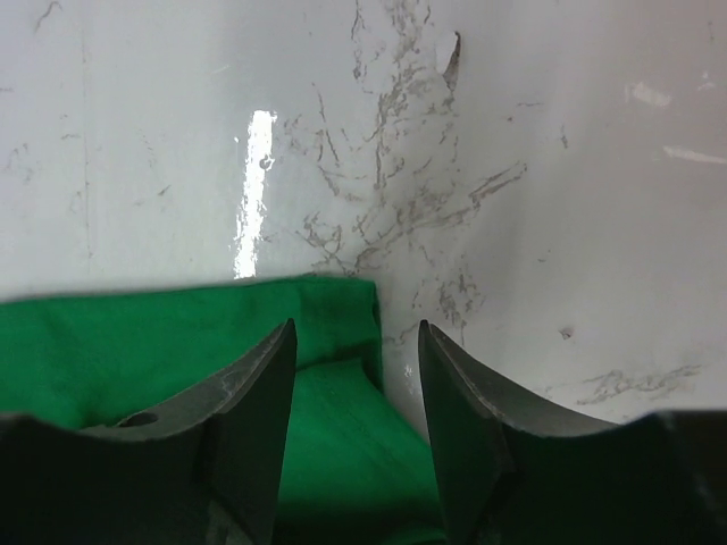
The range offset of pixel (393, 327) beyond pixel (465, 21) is 35 mm.
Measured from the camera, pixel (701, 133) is 124 mm away.
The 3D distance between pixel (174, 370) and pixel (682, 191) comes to 182 mm.
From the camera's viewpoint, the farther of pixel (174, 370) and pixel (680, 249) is pixel (174, 370).
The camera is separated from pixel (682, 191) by 130 mm.
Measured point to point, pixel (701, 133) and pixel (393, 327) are 108 mm apart.
